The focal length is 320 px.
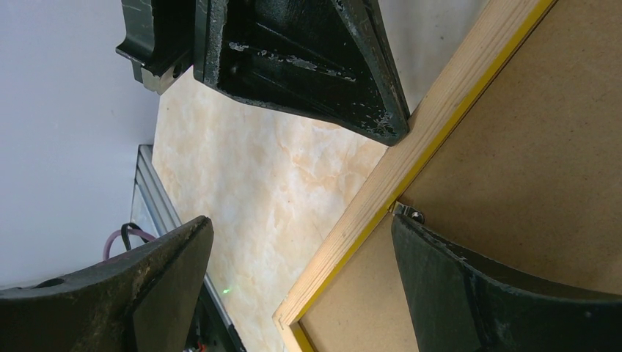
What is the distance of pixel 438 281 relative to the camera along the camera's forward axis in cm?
9.9

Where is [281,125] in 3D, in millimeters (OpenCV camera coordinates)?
(-22, -39, 236)

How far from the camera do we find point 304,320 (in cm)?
20.9

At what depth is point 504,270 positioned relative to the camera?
86 millimetres

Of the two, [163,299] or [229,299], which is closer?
[163,299]

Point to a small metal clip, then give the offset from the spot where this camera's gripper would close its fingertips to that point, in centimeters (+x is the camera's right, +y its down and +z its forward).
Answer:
(411,214), offset (5.0, -0.4, -0.3)

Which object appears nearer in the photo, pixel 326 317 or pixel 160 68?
pixel 160 68

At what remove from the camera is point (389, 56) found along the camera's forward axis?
119 millimetres

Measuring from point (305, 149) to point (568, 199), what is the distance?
14.7 cm

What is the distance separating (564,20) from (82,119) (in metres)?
0.55

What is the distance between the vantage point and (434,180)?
5.40 inches

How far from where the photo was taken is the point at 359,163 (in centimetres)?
18.2

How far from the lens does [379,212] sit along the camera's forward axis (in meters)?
0.15

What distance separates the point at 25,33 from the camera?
370 millimetres

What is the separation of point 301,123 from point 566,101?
148 millimetres

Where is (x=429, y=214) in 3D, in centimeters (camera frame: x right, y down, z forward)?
(5.2, 1.6, 14.0)

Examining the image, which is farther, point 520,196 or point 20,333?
point 520,196

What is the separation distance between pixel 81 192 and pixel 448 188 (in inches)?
22.98
